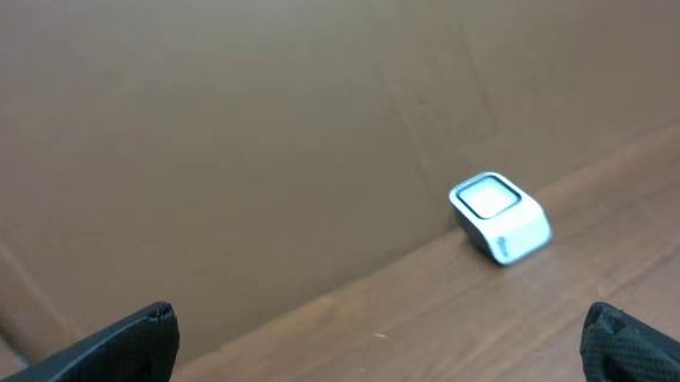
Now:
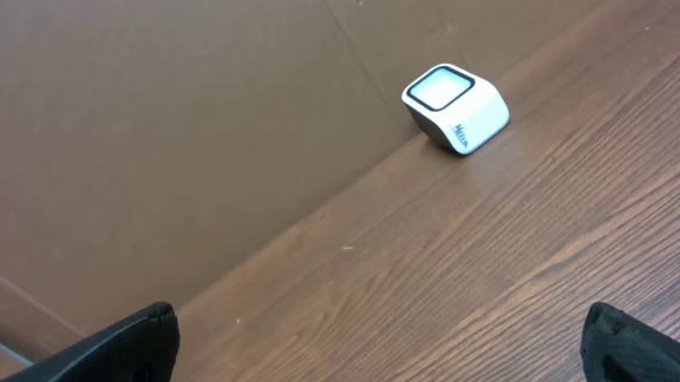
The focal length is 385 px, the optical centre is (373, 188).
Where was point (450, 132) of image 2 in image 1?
[493, 242]
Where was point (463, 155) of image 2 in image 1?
[502, 264]
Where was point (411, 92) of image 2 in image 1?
[459, 195]
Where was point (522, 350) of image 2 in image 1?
out of view
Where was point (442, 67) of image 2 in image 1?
[490, 176]
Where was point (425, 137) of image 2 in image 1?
[464, 234]
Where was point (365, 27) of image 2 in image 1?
[425, 127]
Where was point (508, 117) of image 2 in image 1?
[549, 236]
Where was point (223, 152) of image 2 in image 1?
[274, 216]
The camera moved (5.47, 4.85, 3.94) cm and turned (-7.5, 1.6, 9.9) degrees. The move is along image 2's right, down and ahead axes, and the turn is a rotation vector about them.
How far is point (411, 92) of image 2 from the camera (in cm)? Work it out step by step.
In image 1: (459, 195)
Lens distortion: small
With the camera's turn undone = (459, 195) rotated by (7.5, -1.6, -9.9) degrees = (444, 131)
Shift in y = 131 - 92 = 39 px
Pixels from centre = 131 - 188 = -57 px
Depth = (focal length · move down - pixels from centre · move ahead) / shift = (385 · 4.85 - (-57) · 3.94) / 39 = (1867.25 - (-224.58)) / 39 = 2091.83 / 39 = 53.6 cm
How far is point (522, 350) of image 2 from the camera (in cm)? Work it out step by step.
In image 1: out of view, so can't triangulate
Depth ≈ 25.5 cm
